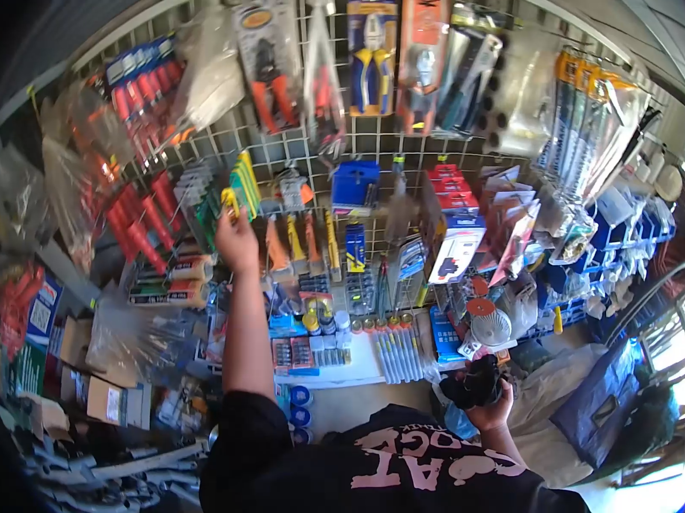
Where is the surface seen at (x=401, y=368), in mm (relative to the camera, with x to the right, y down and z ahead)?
(272, 537, 1153)

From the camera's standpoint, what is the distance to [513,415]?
3.376 ft

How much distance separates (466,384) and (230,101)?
2.308ft

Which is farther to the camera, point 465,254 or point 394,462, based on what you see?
point 465,254

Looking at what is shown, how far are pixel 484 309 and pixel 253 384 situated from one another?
2.626 ft

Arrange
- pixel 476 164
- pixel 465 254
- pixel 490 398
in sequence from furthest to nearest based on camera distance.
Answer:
pixel 476 164 → pixel 465 254 → pixel 490 398

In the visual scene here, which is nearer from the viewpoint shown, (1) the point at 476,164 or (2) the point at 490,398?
(2) the point at 490,398

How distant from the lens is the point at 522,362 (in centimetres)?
121.3

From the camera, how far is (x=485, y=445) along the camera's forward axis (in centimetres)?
39.5

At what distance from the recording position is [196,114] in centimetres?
29.3

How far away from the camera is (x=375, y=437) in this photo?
0.373 meters

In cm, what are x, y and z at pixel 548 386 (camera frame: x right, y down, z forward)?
(108.5, 72.2, 96.5)

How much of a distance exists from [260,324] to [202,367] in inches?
33.36

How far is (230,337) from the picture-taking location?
0.435 m

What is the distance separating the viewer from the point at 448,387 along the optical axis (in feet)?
1.579

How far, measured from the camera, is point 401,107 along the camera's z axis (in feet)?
1.460

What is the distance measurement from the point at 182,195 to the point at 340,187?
35.6cm

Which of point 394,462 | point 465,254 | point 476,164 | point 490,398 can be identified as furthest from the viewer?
point 476,164

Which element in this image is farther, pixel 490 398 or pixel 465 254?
pixel 465 254

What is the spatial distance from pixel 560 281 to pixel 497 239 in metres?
0.621

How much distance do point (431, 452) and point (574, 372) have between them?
4.384 feet

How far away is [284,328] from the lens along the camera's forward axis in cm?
114.2

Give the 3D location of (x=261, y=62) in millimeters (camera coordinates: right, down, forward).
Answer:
(-138, -305, 323)
